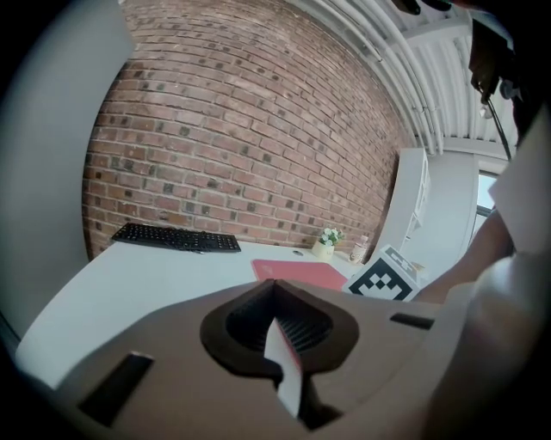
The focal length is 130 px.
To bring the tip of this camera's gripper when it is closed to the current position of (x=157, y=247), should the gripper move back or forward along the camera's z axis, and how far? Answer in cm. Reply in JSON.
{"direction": "forward", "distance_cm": 21.6}

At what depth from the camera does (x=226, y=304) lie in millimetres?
66

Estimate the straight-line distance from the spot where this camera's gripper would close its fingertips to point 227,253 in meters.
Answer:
0.397

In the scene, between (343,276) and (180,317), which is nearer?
(180,317)

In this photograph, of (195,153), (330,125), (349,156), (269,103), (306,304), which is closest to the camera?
(306,304)

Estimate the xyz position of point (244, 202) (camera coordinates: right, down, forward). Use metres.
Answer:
(-0.136, -0.071, 0.575)

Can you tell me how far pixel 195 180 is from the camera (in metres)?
0.467

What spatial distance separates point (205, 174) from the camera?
0.478m

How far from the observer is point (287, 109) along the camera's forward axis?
1.714 feet

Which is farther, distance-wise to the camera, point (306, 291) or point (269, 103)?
point (269, 103)

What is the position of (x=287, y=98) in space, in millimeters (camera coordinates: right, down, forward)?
(63, -591, 504)

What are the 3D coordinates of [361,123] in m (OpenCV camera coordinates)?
(0.644, -0.706, 0.730)

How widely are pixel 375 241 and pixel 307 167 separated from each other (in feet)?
4.223

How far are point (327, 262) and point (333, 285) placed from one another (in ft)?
0.745

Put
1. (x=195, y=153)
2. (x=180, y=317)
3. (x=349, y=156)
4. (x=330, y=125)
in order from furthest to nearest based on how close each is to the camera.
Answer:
(x=349, y=156), (x=330, y=125), (x=195, y=153), (x=180, y=317)

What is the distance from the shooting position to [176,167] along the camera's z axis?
1.391ft

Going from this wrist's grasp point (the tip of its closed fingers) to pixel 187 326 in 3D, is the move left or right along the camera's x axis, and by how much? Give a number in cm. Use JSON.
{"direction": "left", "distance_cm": 4.9}

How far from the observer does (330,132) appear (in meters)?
0.650

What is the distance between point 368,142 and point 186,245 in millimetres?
1304

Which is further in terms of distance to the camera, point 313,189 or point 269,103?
point 313,189

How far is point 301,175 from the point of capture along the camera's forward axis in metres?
0.654

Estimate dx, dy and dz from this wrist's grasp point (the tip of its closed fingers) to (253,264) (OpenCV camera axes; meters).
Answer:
(-0.080, 0.108, 0.324)

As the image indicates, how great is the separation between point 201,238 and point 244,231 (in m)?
0.216

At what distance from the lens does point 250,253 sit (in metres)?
0.508

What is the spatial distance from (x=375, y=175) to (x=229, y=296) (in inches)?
52.67

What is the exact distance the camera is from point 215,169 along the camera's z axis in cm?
48.9

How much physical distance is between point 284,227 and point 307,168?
33.9cm
